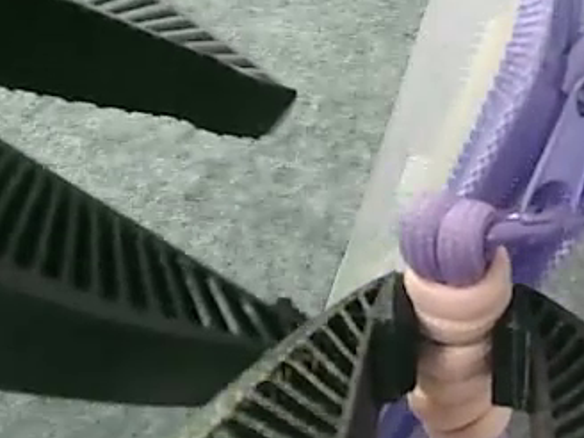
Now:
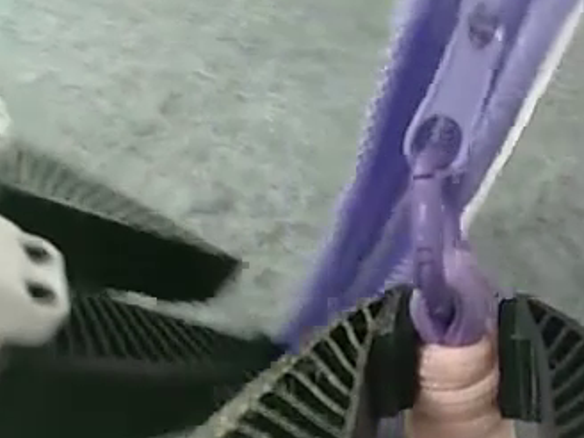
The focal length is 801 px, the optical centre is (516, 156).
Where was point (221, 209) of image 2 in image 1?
hidden
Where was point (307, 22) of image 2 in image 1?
out of view
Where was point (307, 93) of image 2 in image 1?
[314, 11]
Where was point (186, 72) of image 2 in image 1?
out of view
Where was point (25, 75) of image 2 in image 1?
out of view
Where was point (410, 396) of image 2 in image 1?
on the gripper
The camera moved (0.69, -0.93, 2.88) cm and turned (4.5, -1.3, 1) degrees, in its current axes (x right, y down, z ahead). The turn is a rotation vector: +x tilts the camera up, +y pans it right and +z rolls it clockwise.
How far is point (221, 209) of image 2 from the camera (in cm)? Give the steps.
Match in image 1: hidden, so can't triangulate
Depth by eye ≈ 33.9 cm
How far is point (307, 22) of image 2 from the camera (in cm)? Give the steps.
Match in image 1: out of view, so can't triangulate
Depth by eye ≈ 43.9 cm
